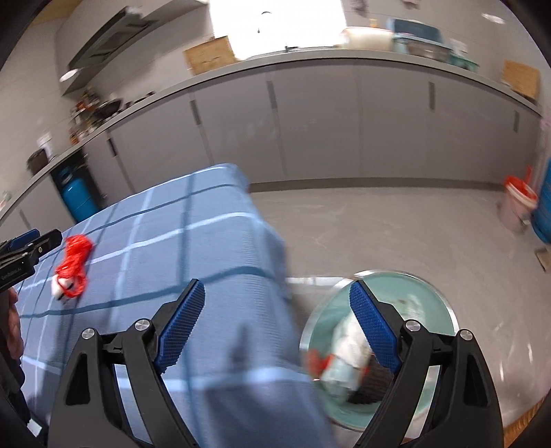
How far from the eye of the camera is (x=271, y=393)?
11.2 centimetres

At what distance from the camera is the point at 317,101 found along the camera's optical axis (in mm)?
878

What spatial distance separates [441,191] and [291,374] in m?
1.382

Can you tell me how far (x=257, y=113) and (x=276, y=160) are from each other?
28.1 cm

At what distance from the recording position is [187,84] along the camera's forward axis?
87.4 cm

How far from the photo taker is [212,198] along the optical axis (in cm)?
33.7

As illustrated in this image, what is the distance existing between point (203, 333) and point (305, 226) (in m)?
0.872

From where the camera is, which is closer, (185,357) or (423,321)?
(185,357)

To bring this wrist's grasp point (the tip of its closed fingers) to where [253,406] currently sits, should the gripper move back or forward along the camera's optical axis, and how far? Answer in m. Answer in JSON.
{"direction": "back", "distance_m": 0.024}

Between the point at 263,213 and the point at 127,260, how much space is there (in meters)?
0.908

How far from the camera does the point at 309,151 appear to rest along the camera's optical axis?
41.85 inches

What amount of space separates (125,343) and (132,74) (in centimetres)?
228.4

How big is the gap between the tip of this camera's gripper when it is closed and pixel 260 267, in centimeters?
8.9

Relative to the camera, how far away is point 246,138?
1.063 m

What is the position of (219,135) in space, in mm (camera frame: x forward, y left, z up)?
(1072, 311, 500)

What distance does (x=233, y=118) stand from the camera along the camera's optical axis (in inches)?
39.16

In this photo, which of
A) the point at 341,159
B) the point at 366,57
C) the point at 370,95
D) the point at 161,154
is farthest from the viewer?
the point at 161,154

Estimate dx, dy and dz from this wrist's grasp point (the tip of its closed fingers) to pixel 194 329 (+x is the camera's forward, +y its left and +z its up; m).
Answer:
(0.034, 0.073, -0.054)

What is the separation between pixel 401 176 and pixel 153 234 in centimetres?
121.8

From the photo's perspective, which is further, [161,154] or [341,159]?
[161,154]

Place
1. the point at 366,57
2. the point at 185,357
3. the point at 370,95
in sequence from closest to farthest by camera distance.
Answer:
the point at 185,357 < the point at 366,57 < the point at 370,95

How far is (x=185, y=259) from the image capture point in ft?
0.774

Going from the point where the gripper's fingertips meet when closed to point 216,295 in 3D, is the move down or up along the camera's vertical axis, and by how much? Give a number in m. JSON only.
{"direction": "down", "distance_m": 0.028}

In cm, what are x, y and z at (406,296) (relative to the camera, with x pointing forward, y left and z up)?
(28.0, -20.7, -11.1)

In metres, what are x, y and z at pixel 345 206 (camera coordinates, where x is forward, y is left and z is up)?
(1.066, -0.361, 0.106)

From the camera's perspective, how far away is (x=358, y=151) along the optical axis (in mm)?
1008

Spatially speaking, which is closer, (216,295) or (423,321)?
(216,295)
